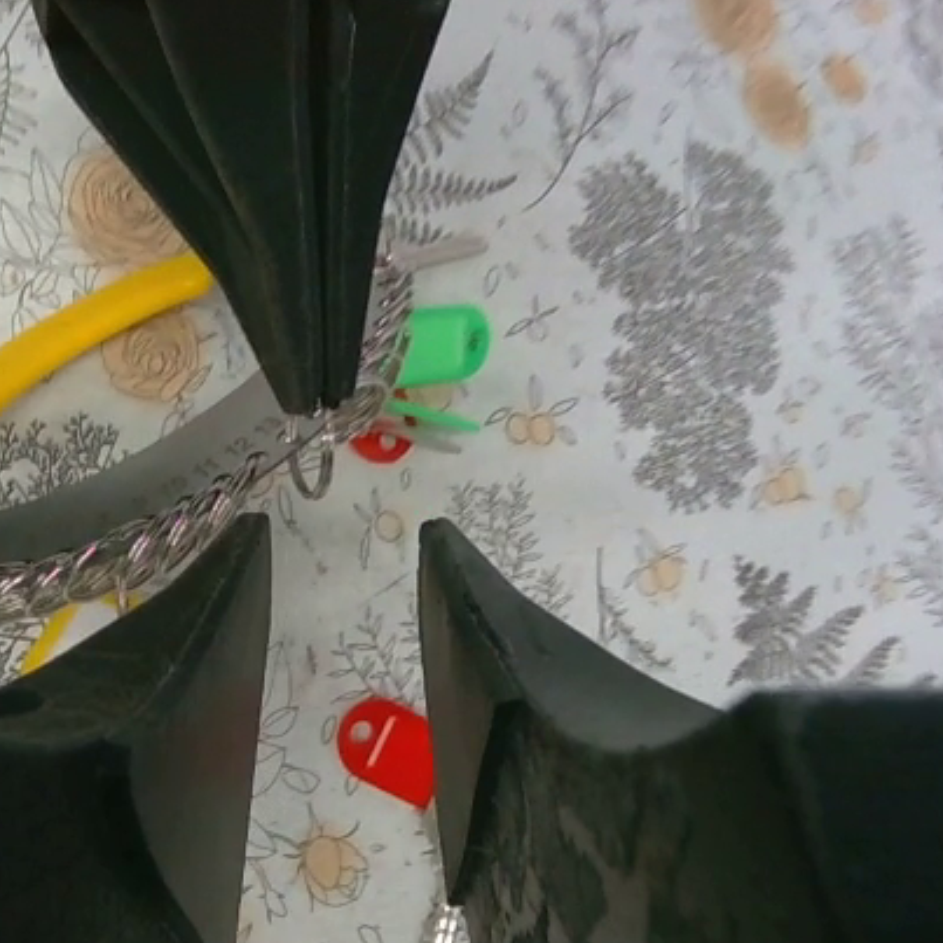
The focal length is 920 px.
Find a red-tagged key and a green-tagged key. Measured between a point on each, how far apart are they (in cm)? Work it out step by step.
Red-tagged key: pixel (382, 738), depth: about 24.3 cm
Green-tagged key: pixel (445, 335), depth: about 25.4 cm
Offset across the image: about 10.9 cm
Depth offset = 25.4 - 24.3 = 1.1 cm
Straight-line distance = sqrt(offset across the image^2 + depth offset^2) = sqrt(10.9^2 + 1.1^2) = 11.0 cm
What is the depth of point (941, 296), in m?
0.344
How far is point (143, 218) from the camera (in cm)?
25.0
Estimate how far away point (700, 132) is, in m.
0.319
